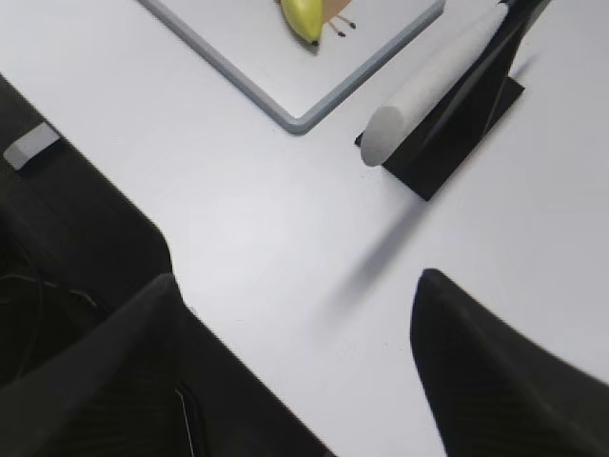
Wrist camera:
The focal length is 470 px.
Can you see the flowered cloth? no
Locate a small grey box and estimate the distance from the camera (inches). column 31, row 146, 45 inches
